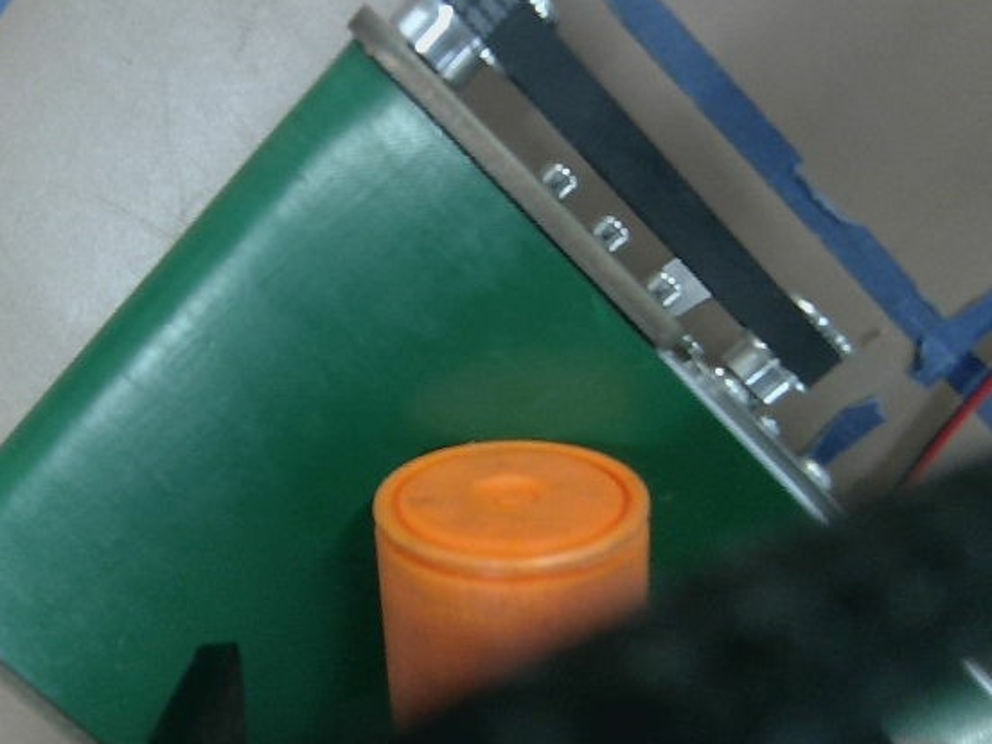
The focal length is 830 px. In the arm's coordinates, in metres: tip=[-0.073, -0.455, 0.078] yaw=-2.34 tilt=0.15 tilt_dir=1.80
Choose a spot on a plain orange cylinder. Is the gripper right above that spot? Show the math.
Plain orange cylinder: at (511, 540)
Going straight down, the gripper lands at: (486, 658)
Error right in the picture ≈ 0.004 m
Error up in the picture ≈ 0.033 m
Picture right, in the arm's axes = (cos(yaw), sin(yaw)) = (cos(-2.34), sin(-2.34)) = (-0.696, -0.718)
Picture up, in the arm's axes = (-sin(yaw), cos(yaw)) = (0.718, -0.696)
Move = error right × picture right + error up × picture up = 0.004 × (-0.696, -0.718) + 0.033 × (0.718, -0.696) = (0.021, -0.026) m
Goal = tip + move = (-0.073, -0.455) + (0.021, -0.026) = (-0.052, -0.481) m
Length of the move = √(0.021² + (-0.026)²) = 0.033 m
Lined up (within 0.02 m)? 0.033 ≥ 0.02, so no
